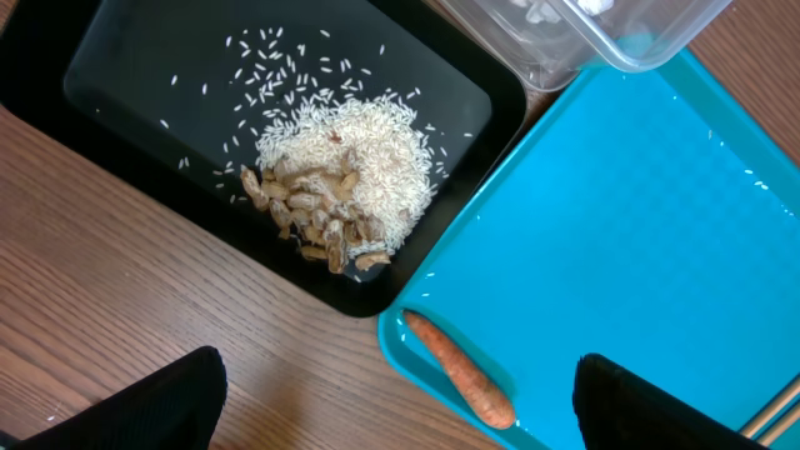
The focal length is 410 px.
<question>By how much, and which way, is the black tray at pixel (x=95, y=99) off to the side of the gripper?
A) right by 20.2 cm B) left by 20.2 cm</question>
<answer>B) left by 20.2 cm</answer>
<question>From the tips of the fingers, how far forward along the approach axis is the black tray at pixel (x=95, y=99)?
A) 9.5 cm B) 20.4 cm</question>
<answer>B) 20.4 cm</answer>
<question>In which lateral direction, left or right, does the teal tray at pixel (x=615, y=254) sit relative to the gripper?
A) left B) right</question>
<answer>B) right</answer>
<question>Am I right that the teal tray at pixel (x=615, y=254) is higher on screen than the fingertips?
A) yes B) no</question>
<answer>A) yes</answer>
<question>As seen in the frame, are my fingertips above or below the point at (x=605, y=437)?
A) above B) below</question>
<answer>A) above</answer>
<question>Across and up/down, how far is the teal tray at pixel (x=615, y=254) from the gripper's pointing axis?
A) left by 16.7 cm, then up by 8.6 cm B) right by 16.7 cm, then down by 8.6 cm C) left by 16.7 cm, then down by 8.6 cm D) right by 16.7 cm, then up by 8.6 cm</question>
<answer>B) right by 16.7 cm, then down by 8.6 cm</answer>
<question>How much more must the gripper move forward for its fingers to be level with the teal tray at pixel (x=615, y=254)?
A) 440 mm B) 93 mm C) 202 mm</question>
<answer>C) 202 mm</answer>
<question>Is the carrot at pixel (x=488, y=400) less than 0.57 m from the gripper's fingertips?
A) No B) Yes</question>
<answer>B) Yes</answer>
